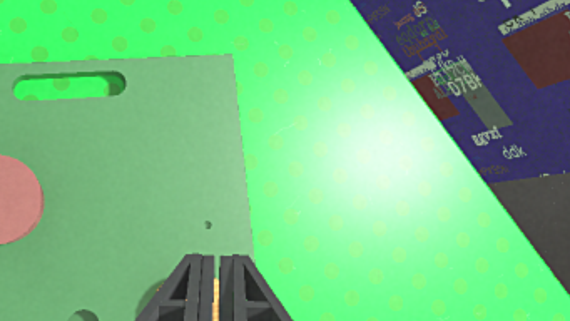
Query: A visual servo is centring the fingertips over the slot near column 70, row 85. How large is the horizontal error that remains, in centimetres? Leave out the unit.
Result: 9.2
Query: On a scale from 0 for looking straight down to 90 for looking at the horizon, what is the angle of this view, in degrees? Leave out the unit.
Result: 18
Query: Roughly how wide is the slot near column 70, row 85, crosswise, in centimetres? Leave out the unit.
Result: 1.4
